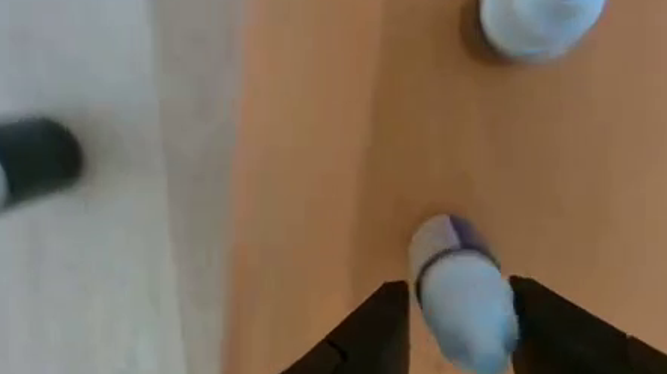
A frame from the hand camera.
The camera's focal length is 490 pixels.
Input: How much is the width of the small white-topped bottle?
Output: around 17 mm
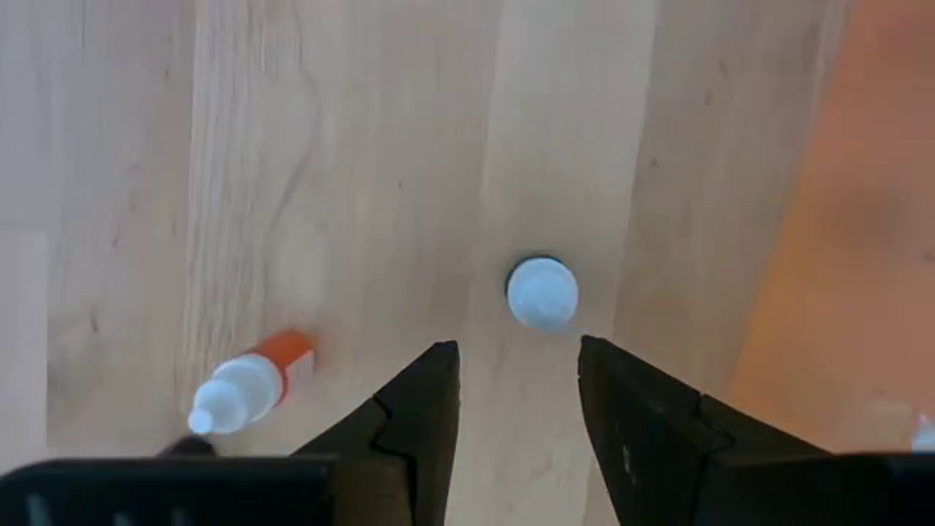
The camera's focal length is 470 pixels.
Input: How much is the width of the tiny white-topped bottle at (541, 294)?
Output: around 20 mm
